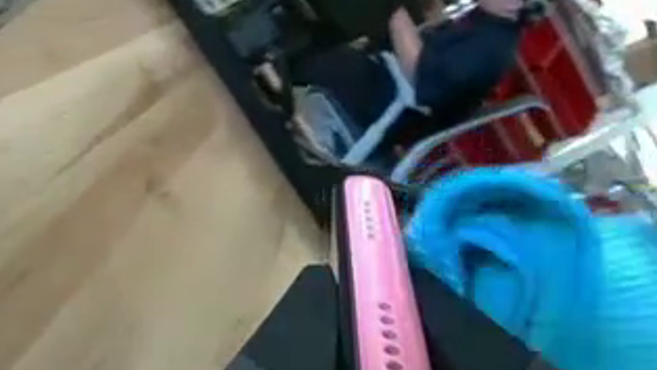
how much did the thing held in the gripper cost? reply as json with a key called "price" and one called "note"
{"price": null, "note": "can't tell the price from a photo"}
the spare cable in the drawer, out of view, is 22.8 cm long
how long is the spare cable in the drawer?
the spare cable is 22.8 cm long.
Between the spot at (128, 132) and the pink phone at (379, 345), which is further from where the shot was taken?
the spot at (128, 132)
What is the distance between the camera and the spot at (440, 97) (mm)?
2413 millimeters
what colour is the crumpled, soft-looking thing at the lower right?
it's bright blue.
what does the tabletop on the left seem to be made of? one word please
wood
